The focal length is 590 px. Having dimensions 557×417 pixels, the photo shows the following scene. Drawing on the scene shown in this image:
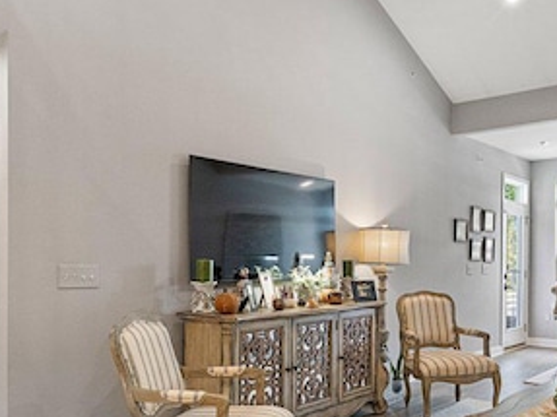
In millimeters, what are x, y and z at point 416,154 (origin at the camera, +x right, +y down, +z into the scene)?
(1504, -577, 6282)

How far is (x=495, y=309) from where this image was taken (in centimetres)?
754

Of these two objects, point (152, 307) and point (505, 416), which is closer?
point (505, 416)

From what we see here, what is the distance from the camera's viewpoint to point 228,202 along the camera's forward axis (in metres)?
4.22

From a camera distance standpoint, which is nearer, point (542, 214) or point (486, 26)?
point (486, 26)

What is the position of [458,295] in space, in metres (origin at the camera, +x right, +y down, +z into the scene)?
(2.18, 1.05, 6.77)

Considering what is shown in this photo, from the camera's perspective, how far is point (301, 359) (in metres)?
4.07

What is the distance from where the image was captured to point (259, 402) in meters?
3.24

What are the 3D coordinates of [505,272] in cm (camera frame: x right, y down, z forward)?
(320, 89, 785)

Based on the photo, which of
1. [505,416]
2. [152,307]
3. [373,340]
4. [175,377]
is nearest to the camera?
[505,416]

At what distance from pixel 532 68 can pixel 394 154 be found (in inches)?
67.6

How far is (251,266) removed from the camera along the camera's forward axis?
4335mm

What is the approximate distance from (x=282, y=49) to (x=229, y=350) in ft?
8.20

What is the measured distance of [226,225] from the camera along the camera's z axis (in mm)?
4202

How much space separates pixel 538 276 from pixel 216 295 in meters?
6.30

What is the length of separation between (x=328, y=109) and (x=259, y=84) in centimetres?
85

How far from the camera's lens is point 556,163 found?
333 inches

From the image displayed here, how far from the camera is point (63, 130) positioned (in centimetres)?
350

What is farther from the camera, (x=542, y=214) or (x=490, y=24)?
(x=542, y=214)

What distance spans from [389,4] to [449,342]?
3304mm

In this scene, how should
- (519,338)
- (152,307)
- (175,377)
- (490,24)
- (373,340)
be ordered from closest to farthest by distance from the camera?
(175,377) → (152,307) → (373,340) → (490,24) → (519,338)

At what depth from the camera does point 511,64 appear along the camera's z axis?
6.04 metres

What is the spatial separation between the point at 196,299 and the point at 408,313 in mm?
1947
